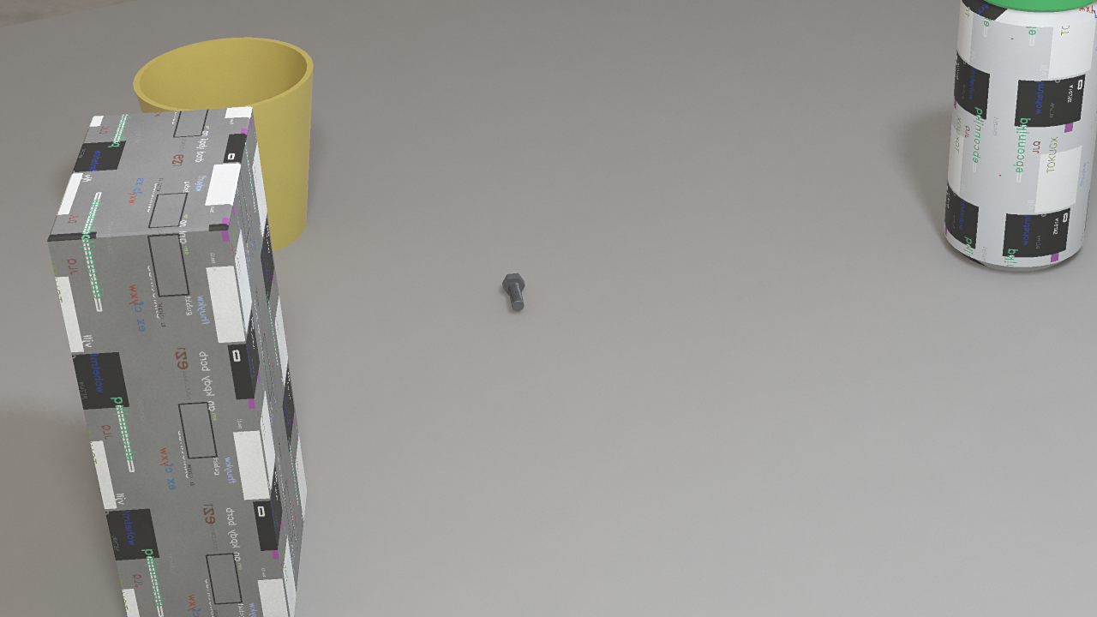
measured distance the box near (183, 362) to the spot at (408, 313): 26.9 cm
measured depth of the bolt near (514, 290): 90.2 cm
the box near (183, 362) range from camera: 64.0 cm
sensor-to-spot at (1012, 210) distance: 88.6 cm
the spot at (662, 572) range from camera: 73.1 cm
